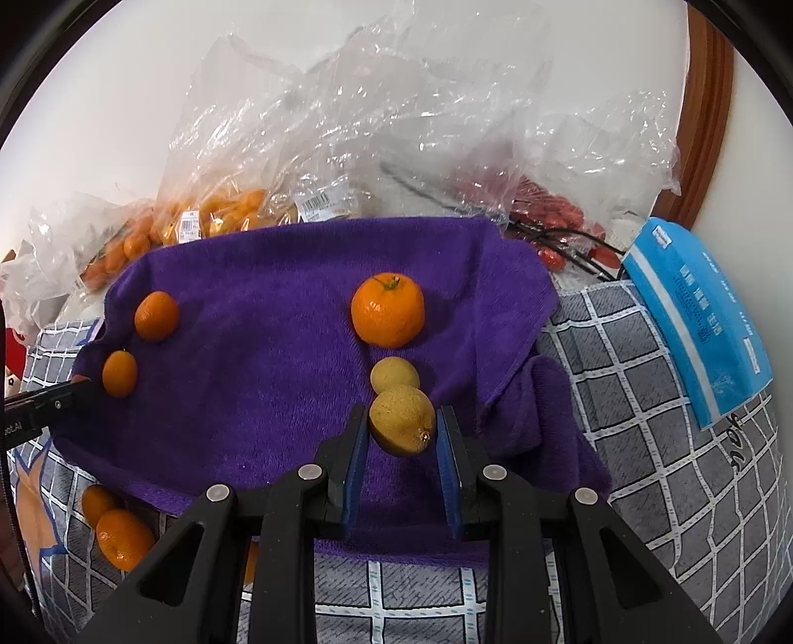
(1) Measured lengthwise in real life, which is shorter, the yellow fruit near x=400, y=414 or the large orange near x=386, y=309?
Solution: the yellow fruit
(2) Is the yellow fruit near x=400, y=414 a place that the large orange near x=386, y=309 reaches by moving closer to the camera or farther from the camera?
Solution: closer
(3) Is the large orange near x=386, y=309 located up or down from the yellow fruit near x=400, y=414, as seen in the picture?
Solution: up
